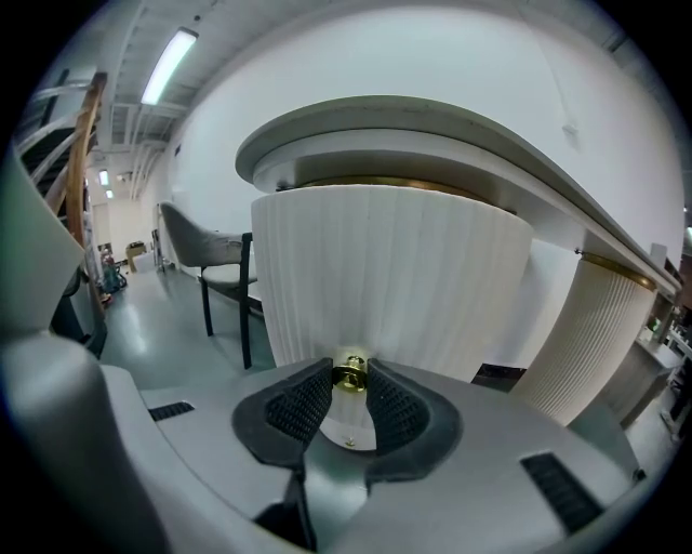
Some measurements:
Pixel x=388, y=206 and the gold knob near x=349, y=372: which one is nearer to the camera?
Pixel x=388, y=206.
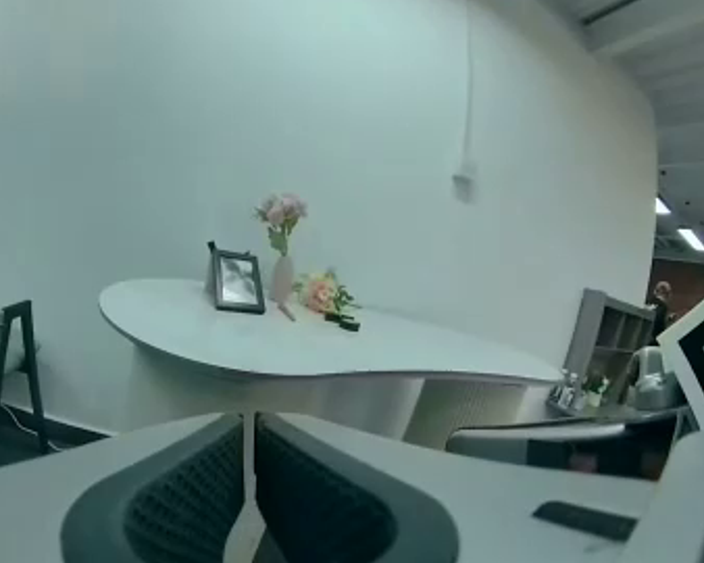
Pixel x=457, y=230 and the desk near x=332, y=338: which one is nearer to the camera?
The desk near x=332, y=338.
